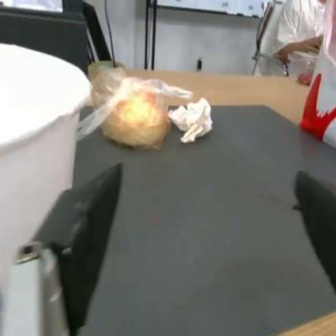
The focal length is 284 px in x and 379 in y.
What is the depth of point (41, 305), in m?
0.070
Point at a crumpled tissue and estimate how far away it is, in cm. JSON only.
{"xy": [193, 119], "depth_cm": 40.7}
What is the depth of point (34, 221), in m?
0.172
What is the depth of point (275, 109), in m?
0.616
